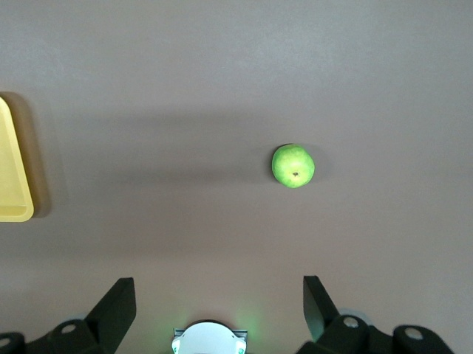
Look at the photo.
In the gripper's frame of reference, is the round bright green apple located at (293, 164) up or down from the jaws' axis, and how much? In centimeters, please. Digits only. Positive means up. 4.4
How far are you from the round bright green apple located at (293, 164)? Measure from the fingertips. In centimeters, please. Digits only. 37.0
